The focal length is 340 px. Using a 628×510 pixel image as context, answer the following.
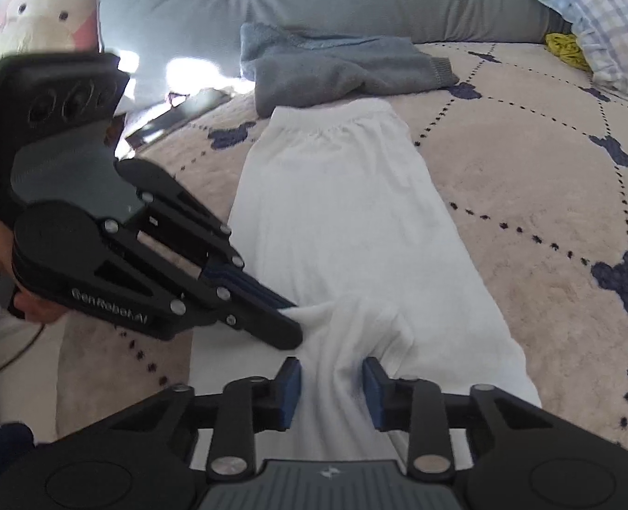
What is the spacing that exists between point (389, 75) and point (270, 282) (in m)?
0.325

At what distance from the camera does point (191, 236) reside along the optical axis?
0.184m

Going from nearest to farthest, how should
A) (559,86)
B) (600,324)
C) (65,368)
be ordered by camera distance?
(600,324), (65,368), (559,86)

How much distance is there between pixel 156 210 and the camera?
17.5cm

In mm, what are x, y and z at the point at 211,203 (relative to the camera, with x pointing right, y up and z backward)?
(-88, 45, -284)

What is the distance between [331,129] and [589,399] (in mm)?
284

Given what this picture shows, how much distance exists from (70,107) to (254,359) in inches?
6.49

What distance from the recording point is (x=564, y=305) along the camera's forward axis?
0.555ft

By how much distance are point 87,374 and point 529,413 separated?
0.254 meters

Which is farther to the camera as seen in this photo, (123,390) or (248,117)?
(248,117)

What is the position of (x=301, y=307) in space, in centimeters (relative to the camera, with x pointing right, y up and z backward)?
(-0.7, -2.9, -18.5)

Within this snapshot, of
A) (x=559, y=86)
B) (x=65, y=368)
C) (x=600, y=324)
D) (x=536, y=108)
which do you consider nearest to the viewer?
(x=600, y=324)

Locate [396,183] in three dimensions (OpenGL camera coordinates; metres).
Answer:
(0.061, 0.054, -0.249)

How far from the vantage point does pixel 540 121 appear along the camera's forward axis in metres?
0.321

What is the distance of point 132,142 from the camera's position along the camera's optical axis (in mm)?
439

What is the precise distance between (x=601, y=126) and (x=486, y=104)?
17.6 cm

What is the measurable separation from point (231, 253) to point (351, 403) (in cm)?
10.3

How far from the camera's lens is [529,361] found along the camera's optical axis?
0.500 feet

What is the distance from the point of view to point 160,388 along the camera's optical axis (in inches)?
7.01

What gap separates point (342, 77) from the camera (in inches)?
14.97

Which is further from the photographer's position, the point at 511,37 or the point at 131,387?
the point at 511,37

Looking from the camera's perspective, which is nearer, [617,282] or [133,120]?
[617,282]

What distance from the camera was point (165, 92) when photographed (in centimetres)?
50.5
